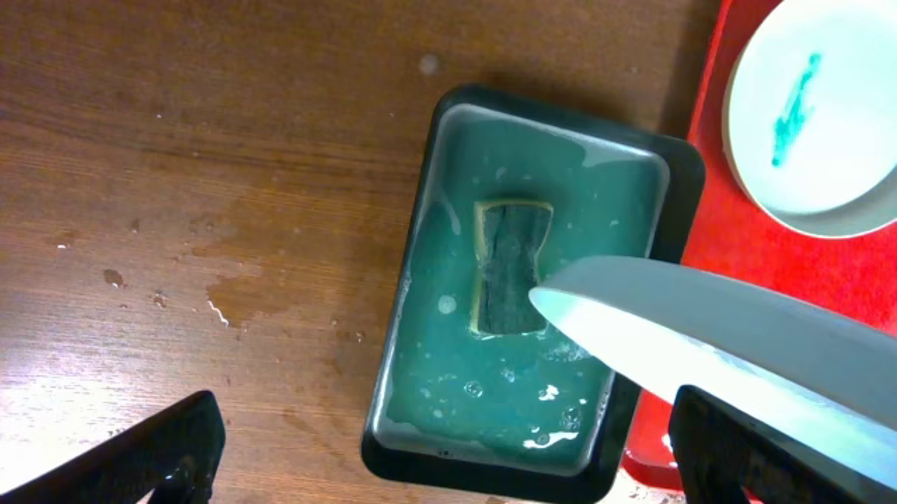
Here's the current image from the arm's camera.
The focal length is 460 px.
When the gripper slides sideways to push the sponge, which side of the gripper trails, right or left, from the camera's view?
Left.
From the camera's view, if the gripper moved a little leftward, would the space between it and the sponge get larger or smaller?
Larger.
